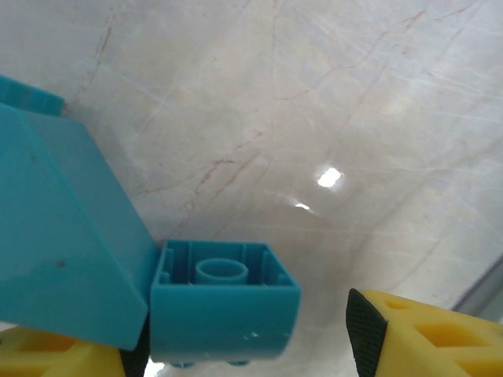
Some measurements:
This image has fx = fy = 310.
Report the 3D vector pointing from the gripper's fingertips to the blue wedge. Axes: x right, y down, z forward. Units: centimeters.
(-3.4, -2.4, -3.7)

